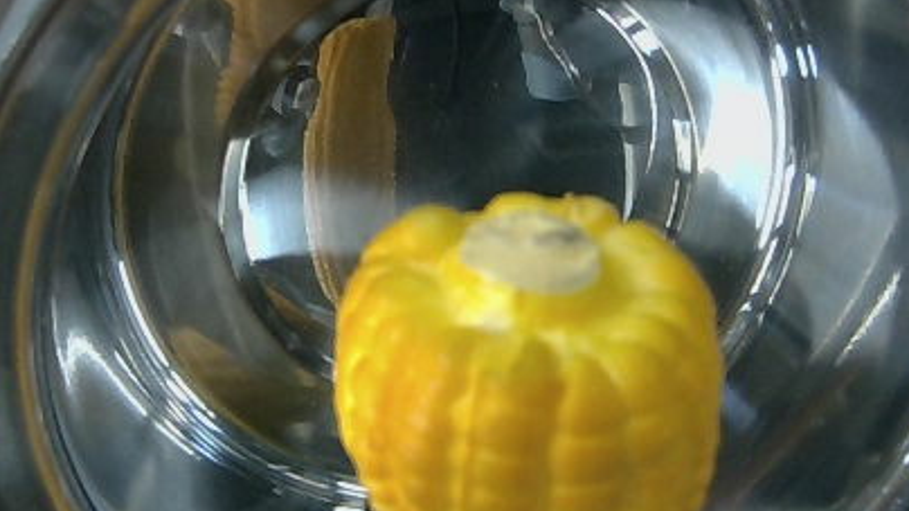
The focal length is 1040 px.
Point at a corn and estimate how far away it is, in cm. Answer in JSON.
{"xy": [527, 352], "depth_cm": 10.9}
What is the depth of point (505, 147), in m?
0.29
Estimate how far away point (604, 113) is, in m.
0.30
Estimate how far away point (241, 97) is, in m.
0.27
